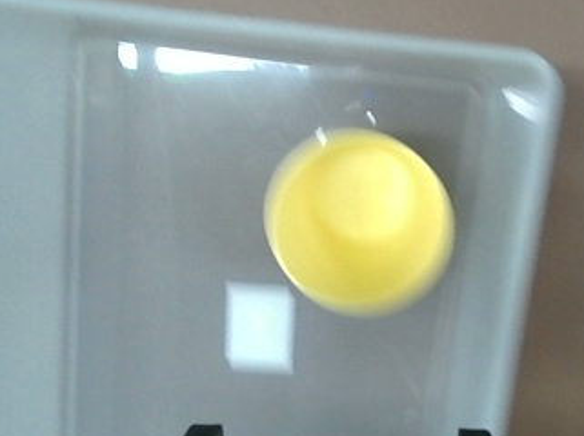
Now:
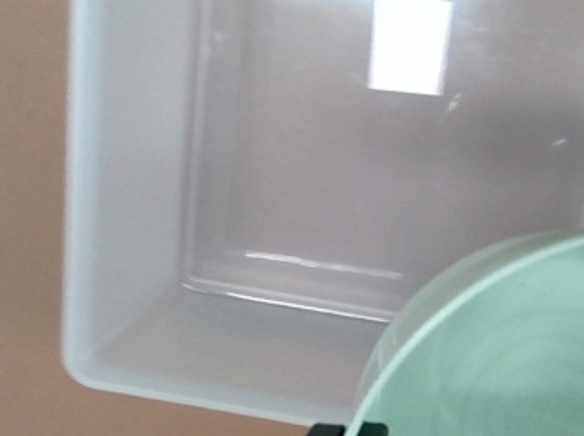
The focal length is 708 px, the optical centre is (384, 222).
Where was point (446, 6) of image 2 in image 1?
[297, 301]
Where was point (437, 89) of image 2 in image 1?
[290, 370]
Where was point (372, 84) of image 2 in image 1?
[235, 368]
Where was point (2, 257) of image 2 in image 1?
out of view
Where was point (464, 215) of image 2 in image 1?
out of view
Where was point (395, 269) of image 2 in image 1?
out of view
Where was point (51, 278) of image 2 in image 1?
out of view
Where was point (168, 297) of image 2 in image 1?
out of view
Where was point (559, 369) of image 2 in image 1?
out of view
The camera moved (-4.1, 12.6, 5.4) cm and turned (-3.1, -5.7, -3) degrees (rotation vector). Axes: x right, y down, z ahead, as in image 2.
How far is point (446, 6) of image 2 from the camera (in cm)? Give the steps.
In image 1: (297, 301)
Lens distortion: small
Without the rotation = (297, 301) rotated by (3.1, 5.7, 3) degrees = (365, 259)
Disparity in y = 259 - 6 = 253 px
Pixels from centre = 259 - 222 = 37 px
Depth = (focal length * move down - pixels from centre * move ahead) / disparity = (708 * 12.6 - 37 * 5.4) / 253 = (8920.8 - 199.8) / 253 = 8721 / 253 = 34.5 cm
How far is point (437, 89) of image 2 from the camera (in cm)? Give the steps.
In image 1: (290, 370)
Lens distortion: small
Without the rotation = (290, 370) rotated by (3.1, 5.7, 3) degrees = (355, 326)
Disparity in y = 326 - 89 = 237 px
Pixels from centre = 326 - 222 = 104 px
Depth = (focal length * move down - pixels from centre * move ahead) / disparity = (708 * 12.6 - 104 * 5.4) / 237 = (8920.8 - 561.6) / 237 = 8359.2 / 237 = 35.3 cm
